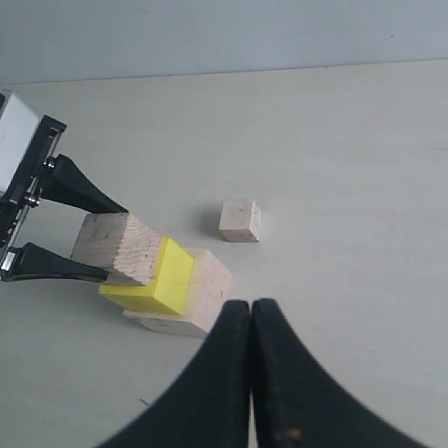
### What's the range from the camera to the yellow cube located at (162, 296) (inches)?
17

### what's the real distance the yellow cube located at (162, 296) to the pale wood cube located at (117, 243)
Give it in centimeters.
7

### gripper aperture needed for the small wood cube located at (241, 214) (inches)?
2

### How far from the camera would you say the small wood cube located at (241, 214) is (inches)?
21

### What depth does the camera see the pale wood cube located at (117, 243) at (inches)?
15

